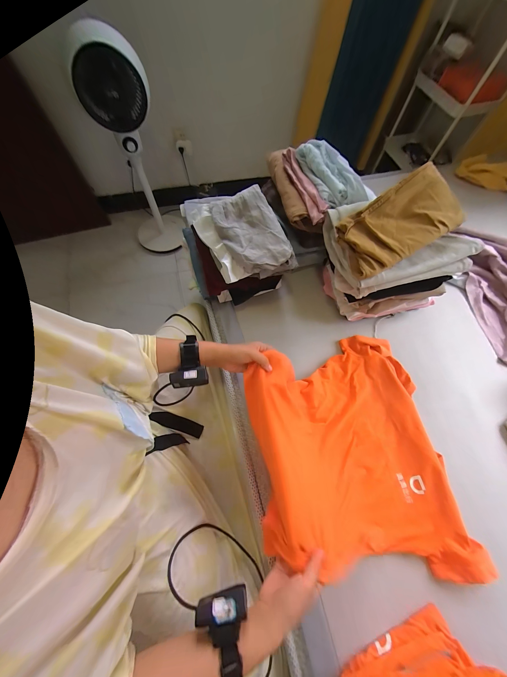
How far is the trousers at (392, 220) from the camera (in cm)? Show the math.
Endpoints: (346, 253), (452, 191)
Actual size ≈ 27.2 cm
Size in the image = √((452 − 346)² + (253 − 191)²) = 123 px
Focal length ≈ 230 px
Distance from the camera = focal length × actual size / size in the image = 230 × 27.2 / 123 = 50.9 cm
